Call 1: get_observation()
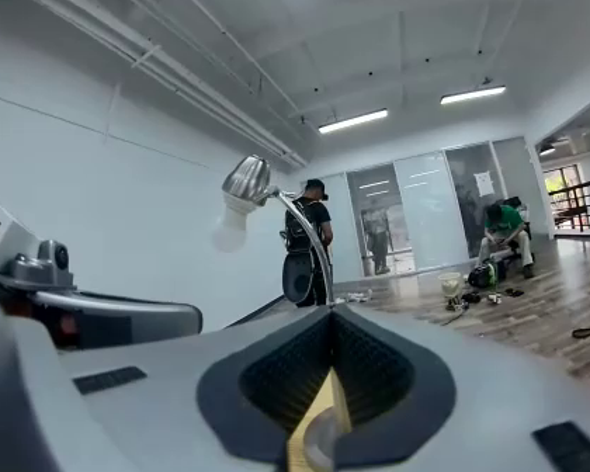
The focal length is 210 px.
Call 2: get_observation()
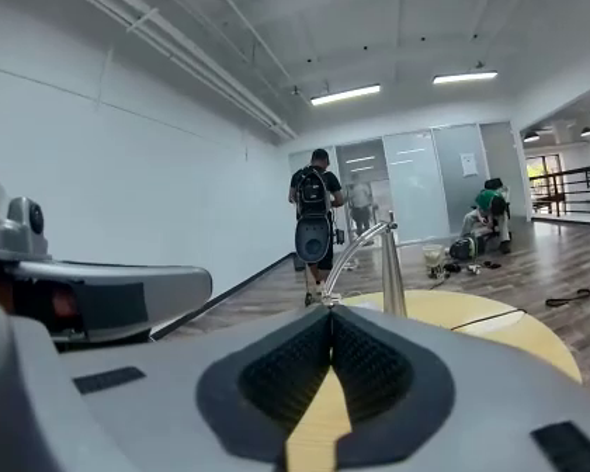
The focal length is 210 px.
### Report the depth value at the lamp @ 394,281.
0.33 meters

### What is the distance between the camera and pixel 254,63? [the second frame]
3.06 meters

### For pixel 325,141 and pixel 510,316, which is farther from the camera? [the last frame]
Pixel 325,141

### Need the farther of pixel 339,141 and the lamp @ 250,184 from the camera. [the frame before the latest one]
Pixel 339,141

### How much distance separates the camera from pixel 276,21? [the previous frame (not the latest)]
1.99 meters

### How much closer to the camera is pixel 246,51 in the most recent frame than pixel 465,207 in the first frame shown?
0.69 meters

